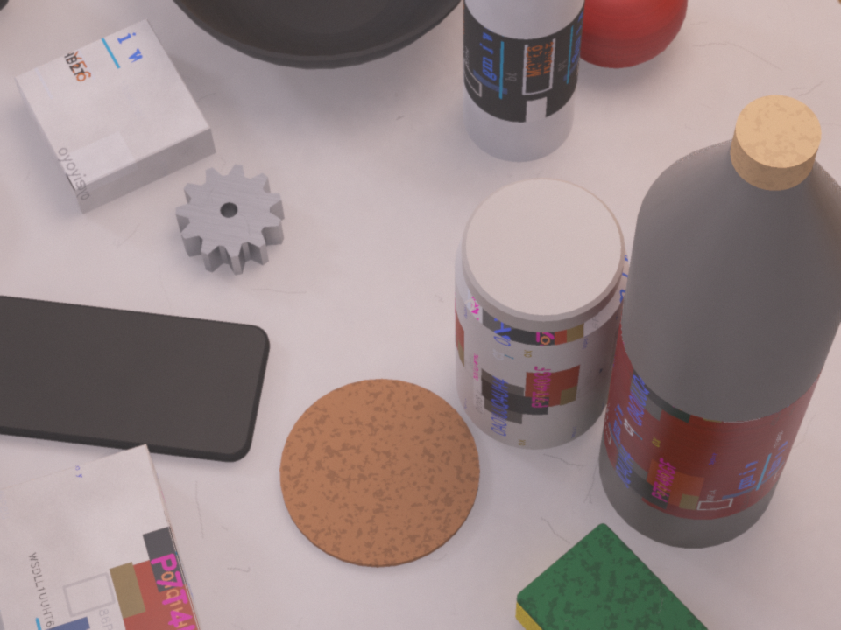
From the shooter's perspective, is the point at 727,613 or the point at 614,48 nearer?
the point at 727,613

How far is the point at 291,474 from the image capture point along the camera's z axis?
0.96 metres

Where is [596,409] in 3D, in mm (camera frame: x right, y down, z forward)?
(86, 46, 949)

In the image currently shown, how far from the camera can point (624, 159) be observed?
3.416ft

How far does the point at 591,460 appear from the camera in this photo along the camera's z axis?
964mm

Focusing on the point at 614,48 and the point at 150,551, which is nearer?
the point at 150,551

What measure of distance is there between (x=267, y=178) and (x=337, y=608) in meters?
0.23

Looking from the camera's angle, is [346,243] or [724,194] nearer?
[724,194]

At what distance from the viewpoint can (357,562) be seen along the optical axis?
939mm

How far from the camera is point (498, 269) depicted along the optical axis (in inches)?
33.45

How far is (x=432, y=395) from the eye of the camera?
97.8 cm

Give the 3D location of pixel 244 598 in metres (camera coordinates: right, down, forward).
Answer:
(-0.084, 0.137, 0.936)

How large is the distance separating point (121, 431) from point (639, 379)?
28.6 cm

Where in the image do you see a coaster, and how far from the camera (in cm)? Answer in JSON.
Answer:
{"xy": [379, 472], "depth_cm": 95.9}

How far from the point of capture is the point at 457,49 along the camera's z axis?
1075 millimetres

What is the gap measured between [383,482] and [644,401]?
17.9 cm

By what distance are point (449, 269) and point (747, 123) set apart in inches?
13.62

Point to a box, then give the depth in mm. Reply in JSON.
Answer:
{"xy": [116, 115], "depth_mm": 1028}

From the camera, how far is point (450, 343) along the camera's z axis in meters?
0.99
